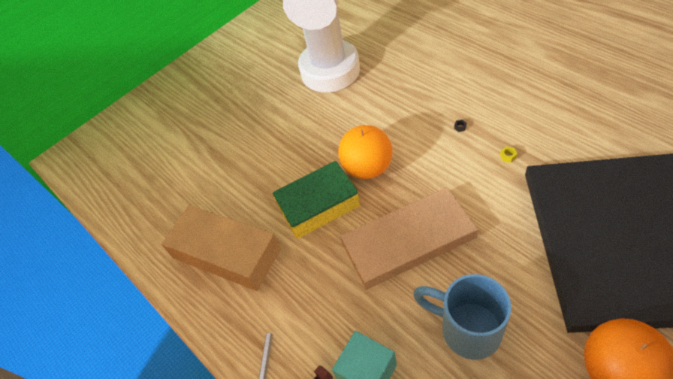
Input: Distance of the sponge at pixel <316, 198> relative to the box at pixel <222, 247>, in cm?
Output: The real-world distance between the box at pixel <222, 247> and the sponge at pixel <316, 198> is approximately 13.5 centimeters.
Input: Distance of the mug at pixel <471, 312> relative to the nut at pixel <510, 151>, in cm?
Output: The real-world distance between the nut at pixel <510, 151> and the mug at pixel <471, 312> is approximately 24.5 centimeters.
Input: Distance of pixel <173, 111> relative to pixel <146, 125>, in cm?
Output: The real-world distance between pixel <146, 125> and pixel <173, 111> is approximately 5.1 centimeters.
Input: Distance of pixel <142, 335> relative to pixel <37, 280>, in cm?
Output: The real-world distance between pixel <37, 280> and pixel <142, 335> is approximately 46.8 centimeters.
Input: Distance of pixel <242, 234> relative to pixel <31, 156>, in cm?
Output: The real-world distance between pixel <31, 156> and pixel <242, 234> is approximately 44.2 centimeters.
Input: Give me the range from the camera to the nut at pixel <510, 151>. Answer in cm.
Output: From the lens, the nut at pixel <510, 151> is about 71.3 centimeters away.
